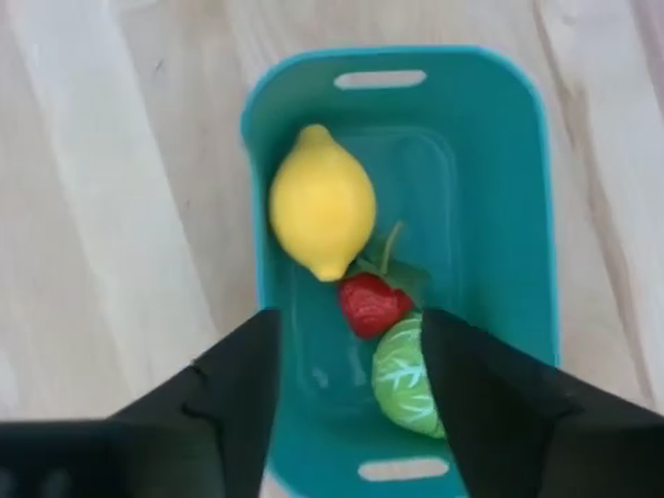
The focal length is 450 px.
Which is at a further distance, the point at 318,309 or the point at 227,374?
the point at 318,309

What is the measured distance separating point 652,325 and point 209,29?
24.8cm

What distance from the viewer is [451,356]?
3.51 inches

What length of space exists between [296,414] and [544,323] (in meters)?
0.11

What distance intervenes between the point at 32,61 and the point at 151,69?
0.170 ft

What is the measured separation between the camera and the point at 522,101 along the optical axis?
0.16 meters

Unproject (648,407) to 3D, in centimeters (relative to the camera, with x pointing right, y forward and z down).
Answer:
(15.2, 21.8, 7.6)

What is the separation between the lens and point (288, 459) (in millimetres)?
159

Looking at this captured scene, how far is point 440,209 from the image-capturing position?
0.20m

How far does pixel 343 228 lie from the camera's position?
167 mm

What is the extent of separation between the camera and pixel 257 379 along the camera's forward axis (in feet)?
0.26

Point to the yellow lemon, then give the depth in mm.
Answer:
(321,204), 164 mm

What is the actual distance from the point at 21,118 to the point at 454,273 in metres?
0.20

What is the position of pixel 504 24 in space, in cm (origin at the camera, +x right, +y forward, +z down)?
(7.9, 20.9, -10.3)

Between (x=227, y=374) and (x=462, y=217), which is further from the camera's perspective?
(x=462, y=217)

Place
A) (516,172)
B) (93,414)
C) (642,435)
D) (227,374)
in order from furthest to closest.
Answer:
(93,414) > (516,172) > (227,374) > (642,435)

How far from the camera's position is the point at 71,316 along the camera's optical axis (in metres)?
0.19

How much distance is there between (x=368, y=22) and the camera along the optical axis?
0.667 feet
